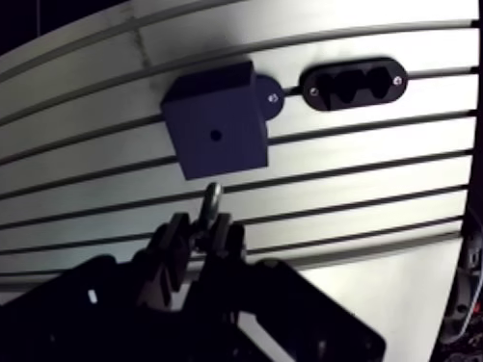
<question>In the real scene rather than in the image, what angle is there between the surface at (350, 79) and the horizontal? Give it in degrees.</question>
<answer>76</answer>
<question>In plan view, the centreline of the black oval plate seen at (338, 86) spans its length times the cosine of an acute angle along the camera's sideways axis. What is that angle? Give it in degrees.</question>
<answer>14</answer>
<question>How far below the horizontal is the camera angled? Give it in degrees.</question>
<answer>57</answer>
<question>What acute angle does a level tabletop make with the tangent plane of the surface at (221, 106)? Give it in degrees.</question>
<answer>1</answer>
